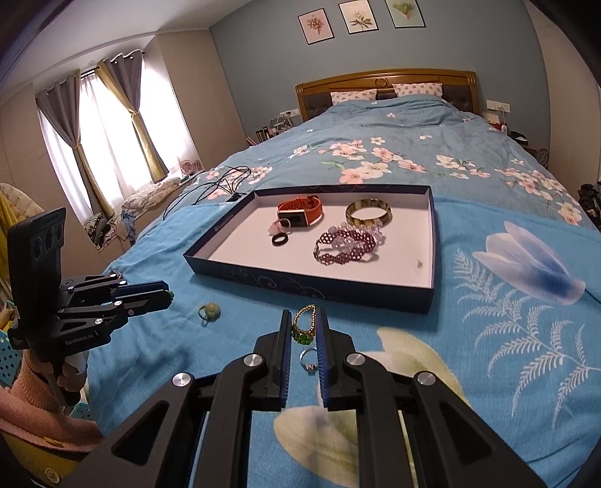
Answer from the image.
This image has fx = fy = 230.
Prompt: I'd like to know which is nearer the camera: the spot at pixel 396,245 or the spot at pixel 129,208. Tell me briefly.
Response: The spot at pixel 396,245 is nearer.

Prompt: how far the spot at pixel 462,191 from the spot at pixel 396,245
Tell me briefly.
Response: Around 0.357m.

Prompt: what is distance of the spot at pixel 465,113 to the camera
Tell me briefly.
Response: About 1.173m from the camera.

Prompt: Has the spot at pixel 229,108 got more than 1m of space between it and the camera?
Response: Yes

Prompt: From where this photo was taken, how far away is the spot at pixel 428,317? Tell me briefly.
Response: Approximately 0.166m.

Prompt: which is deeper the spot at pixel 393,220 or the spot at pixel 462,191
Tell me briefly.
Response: I think the spot at pixel 462,191.

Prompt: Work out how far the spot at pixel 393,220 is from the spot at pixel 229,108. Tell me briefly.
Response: My estimate is 2.986m.

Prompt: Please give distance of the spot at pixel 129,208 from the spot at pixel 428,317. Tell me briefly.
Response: 2.456m

